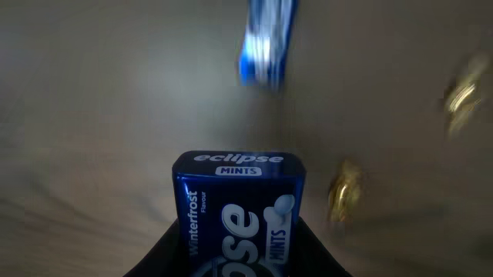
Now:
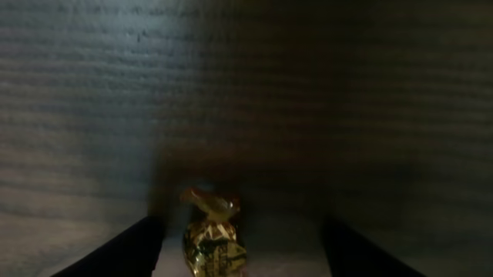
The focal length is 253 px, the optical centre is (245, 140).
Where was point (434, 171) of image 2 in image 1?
[425, 178]
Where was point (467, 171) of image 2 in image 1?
[438, 179]
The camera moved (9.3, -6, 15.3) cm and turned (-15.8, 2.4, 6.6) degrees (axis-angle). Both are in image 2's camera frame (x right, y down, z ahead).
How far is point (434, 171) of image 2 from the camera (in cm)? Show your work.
In image 1: (425, 178)
Lens distortion: small
Without the rotation = (425, 178) rotated by (15.8, -2.4, -6.6) degrees = (410, 88)
Shift in y = 88 - 171 = -83 px
Pixels from centre = 88 - 140 = -52 px
Depth = (focal length · move down - pixels from centre · move ahead) / shift = (253 · (-6) - (-52) · 15.3) / (-83) = (-1518 - (-795.6)) / (-83) = -722.4 / (-83) = 8.7 cm
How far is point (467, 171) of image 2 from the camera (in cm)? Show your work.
In image 1: (438, 179)
Lens distortion: small
Without the rotation = (438, 179) rotated by (15.8, -2.4, -6.6) degrees = (422, 87)
Shift in y = 87 - 171 = -84 px
Pixels from centre = 87 - 140 = -53 px
Depth = (focal length · move down - pixels from centre · move ahead) / shift = (253 · (-6) - (-53) · 15.3) / (-84) = (-1518 - (-810.9)) / (-84) = -707.1 / (-84) = 8.4 cm
